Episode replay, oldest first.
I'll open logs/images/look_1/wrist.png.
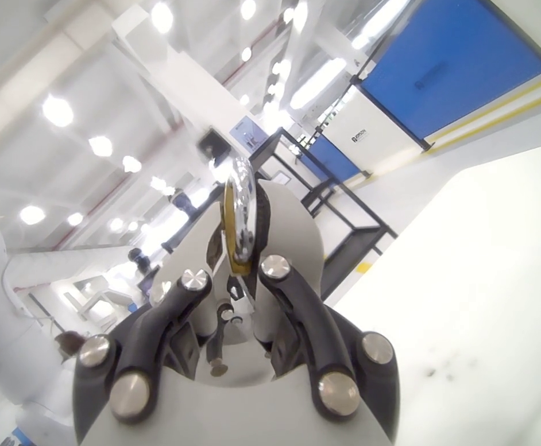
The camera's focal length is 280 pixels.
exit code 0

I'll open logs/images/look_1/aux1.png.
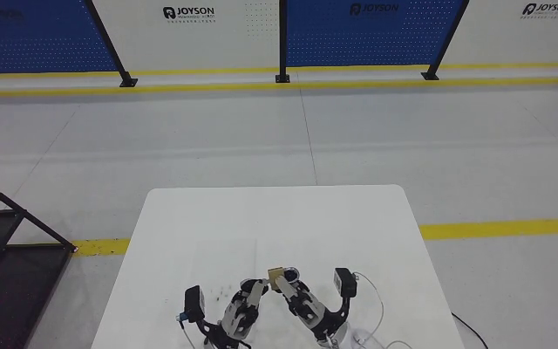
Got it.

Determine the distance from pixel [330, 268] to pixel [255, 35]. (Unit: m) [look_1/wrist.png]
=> 3.70 m.
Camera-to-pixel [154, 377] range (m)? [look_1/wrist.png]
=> 0.07 m.
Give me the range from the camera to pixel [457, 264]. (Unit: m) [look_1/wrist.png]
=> 0.42 m.
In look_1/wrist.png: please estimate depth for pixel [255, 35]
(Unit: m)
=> 3.71 m.
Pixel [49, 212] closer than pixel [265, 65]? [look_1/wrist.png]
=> Yep.
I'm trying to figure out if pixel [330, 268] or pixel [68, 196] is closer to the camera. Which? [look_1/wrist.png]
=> Pixel [330, 268].
